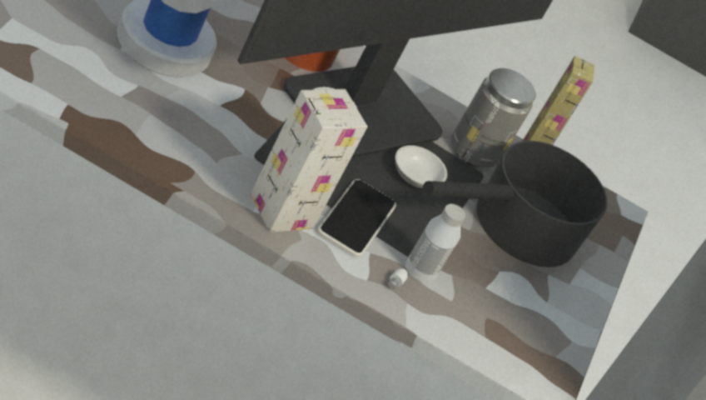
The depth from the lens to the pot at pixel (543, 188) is 2.60 m.
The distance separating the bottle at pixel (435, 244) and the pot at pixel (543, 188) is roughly 0.34 m.
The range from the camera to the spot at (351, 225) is 2.38 m.
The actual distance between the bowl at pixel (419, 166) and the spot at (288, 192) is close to 0.33 m.
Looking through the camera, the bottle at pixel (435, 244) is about 2.32 m away.
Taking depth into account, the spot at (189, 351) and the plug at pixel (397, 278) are 0.73 m apart.
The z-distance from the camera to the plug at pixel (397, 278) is 2.33 m.
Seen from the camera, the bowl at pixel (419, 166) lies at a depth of 2.54 m.
